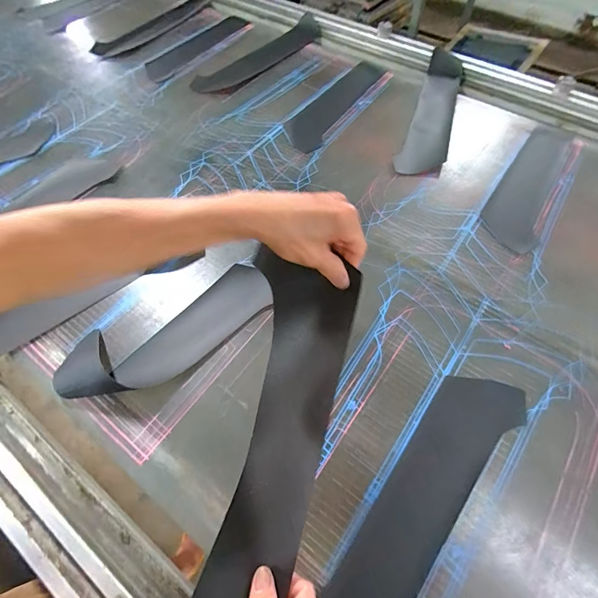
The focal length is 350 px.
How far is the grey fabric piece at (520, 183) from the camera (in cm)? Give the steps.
Edge pixels: (542, 126), (503, 246)
Real size ≈ 26.6 cm
Size in the image = √((542 − 503)² + (246 − 126)²) = 126 px
Depth = focal length × real size / size in the image = 350 × 26.6 / 126 = 73.9 cm
